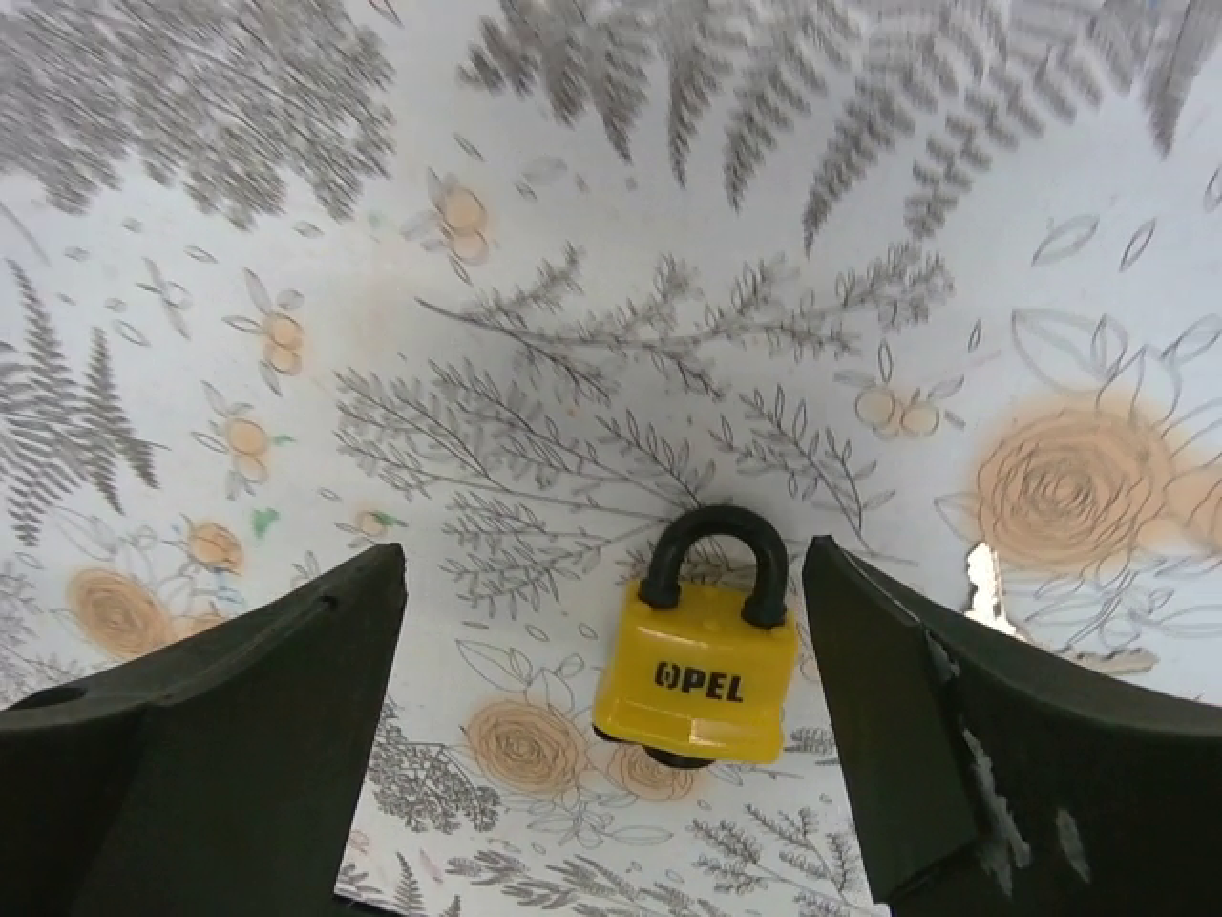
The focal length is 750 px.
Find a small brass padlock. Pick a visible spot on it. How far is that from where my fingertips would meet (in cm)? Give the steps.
Where the fingertips would meet: at (604, 563), depth ≈ 14.9 cm
Small brass padlock: at (694, 686), depth ≈ 18.2 cm
Forward = object depth - fingertip depth = 18.2 - 14.9 = 3.3 cm
Right of the fingertips ≈ 2.1 cm
Down from the fingertips ≈ 3.4 cm
Straight-line distance = sqrt(forward^2 + right^2 + down^2) = sqrt(3.3^2 + 2.1^2 + 3.4^2) = 5.2 cm
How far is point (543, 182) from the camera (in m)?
0.166
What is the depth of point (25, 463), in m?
0.234
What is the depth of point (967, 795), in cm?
8.3
